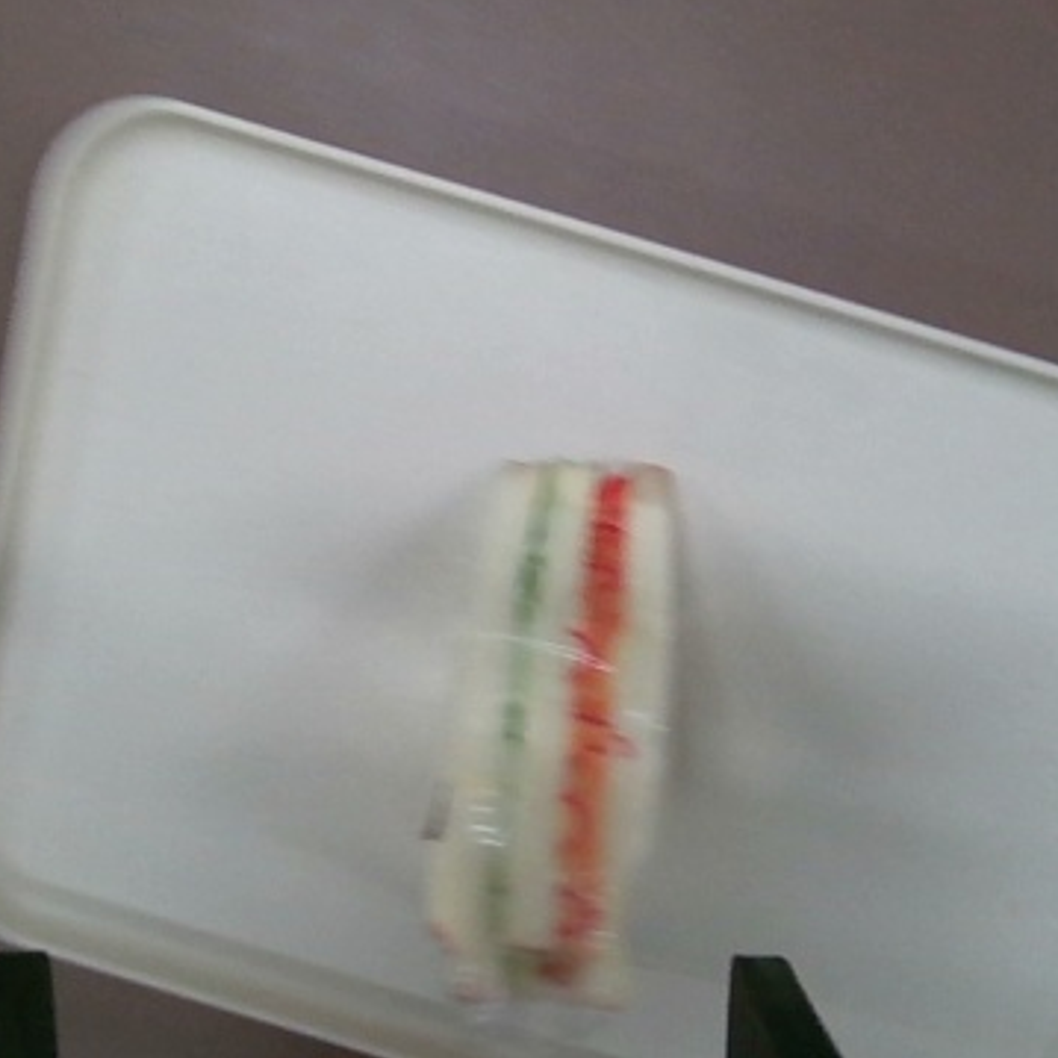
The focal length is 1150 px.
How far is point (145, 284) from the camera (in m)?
0.326
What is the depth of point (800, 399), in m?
0.318
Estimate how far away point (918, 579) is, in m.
0.328
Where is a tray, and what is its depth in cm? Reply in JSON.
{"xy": [950, 593], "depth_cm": 32.8}
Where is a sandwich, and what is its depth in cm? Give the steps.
Position in the image: (558, 738)
Opposite edges: (512, 994), (603, 465)
Apparent size = √((603 − 512)² + (994 − 465)²) = 537 px
Actual size ≈ 14.6 cm
Distance from the camera = focal length × actual size ÷ apparent size = 1150 × 14.6 ÷ 537 = 31.3 cm
